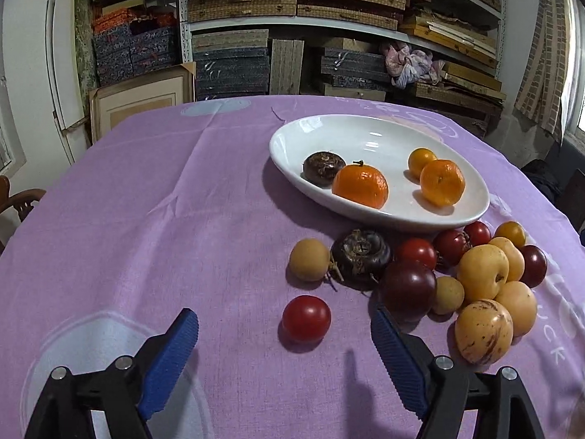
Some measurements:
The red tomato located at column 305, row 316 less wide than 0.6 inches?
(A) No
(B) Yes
(A) No
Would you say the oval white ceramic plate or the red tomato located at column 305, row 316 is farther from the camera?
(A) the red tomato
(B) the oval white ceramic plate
(B) the oval white ceramic plate
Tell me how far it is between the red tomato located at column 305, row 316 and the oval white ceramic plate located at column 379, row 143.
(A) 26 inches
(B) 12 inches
(B) 12 inches
